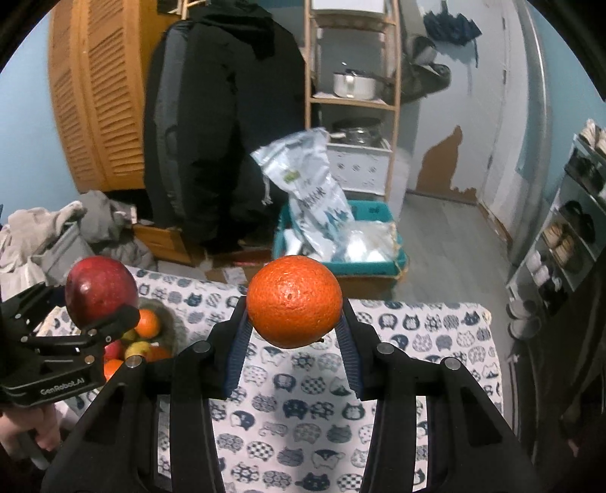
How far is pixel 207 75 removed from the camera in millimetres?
464

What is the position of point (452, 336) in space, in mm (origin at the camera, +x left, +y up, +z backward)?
(-326, -186, -371)

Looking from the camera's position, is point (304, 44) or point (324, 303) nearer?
point (324, 303)

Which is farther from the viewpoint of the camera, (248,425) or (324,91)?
(324,91)

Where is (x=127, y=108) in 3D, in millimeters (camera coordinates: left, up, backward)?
(585, 481, -562)

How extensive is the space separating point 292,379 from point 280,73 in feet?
2.76

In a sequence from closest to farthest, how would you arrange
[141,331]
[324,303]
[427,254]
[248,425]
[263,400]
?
[324,303] < [248,425] < [263,400] < [141,331] < [427,254]

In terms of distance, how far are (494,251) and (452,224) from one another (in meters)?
0.35

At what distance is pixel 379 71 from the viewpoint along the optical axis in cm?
73.3

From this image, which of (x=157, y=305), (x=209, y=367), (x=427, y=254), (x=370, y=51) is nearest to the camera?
(x=209, y=367)

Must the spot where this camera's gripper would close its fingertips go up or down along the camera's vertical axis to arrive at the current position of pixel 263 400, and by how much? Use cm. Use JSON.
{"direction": "down", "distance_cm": 22.0}

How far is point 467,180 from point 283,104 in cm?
154.5

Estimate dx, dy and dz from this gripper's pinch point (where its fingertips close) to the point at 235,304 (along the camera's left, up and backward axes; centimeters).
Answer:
(11.6, -8.1, -31.9)

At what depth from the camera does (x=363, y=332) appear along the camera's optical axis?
0.272 ft

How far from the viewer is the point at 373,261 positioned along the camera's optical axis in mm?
564

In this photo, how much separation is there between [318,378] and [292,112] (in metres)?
0.72

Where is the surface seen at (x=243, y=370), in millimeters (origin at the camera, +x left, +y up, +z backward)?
(85, -217, -359)

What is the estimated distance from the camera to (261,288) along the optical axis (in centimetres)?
10.0

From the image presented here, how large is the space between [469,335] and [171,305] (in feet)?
2.15

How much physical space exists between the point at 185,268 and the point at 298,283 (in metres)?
1.10

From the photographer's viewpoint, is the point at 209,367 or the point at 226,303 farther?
the point at 226,303

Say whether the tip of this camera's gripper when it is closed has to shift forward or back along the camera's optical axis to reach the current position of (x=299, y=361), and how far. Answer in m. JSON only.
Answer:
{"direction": "forward", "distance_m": 0.253}

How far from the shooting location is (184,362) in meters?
0.06

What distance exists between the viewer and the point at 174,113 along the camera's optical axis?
511 millimetres

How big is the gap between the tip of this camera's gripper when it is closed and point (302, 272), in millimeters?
38

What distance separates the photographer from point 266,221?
74.2 centimetres

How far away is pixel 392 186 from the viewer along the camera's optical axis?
3.554 ft
